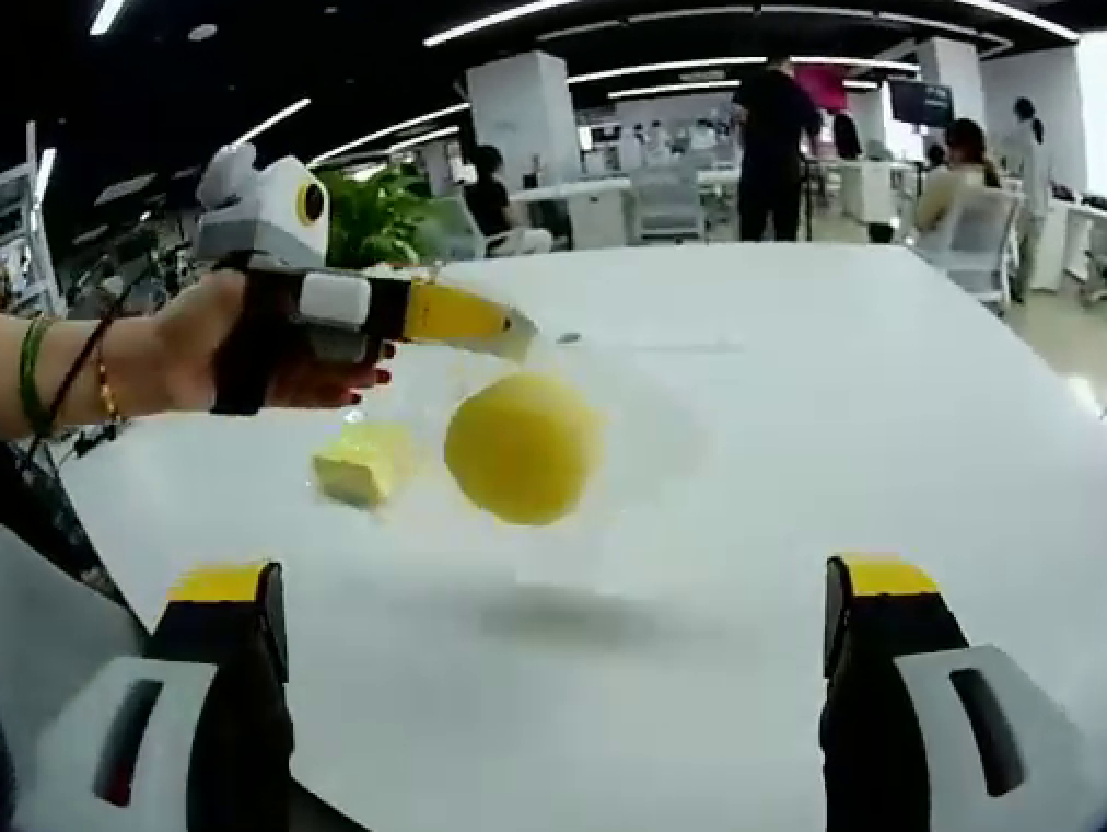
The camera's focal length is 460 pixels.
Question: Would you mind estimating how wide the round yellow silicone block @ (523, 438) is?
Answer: 7.0 centimetres

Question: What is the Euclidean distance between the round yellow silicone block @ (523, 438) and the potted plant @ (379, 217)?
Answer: 72.0 centimetres

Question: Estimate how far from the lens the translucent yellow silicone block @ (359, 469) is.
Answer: 37.2 centimetres

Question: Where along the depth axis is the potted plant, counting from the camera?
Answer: 78.0 centimetres

